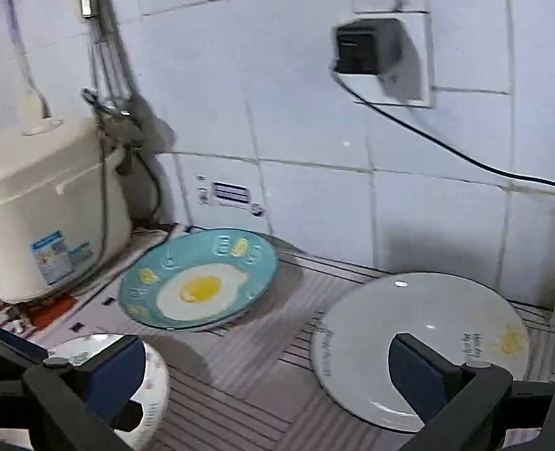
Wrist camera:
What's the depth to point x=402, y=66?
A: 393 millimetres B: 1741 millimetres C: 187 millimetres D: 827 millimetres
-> A
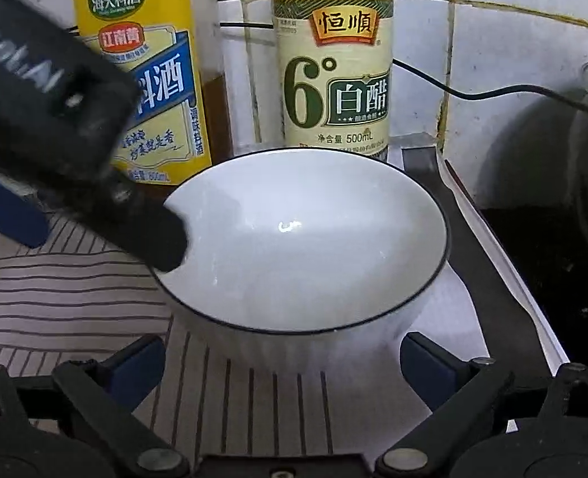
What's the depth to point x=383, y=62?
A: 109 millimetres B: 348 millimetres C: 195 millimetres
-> C
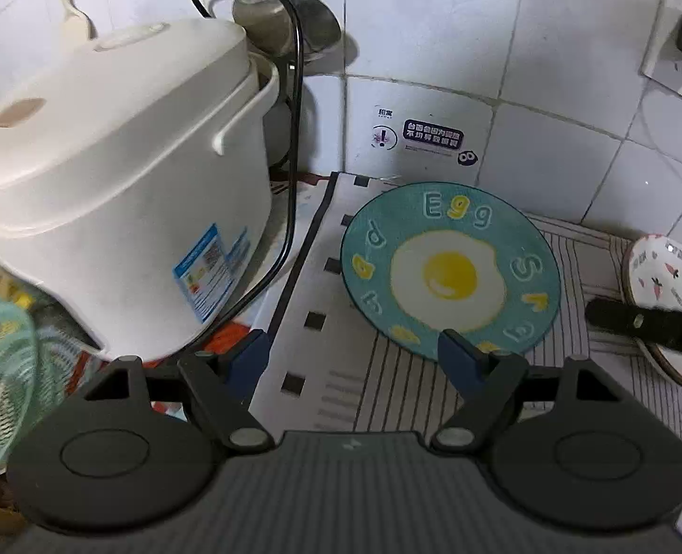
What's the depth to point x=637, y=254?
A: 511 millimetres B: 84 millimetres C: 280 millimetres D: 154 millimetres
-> C
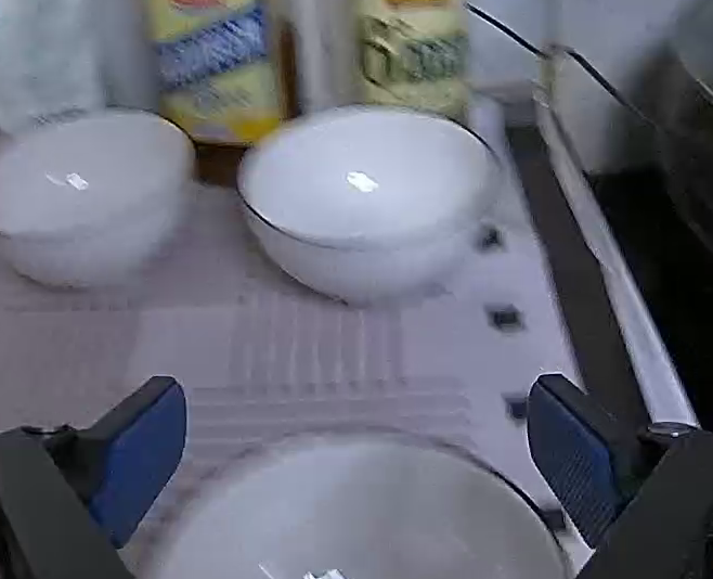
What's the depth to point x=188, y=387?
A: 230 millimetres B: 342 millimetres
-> B
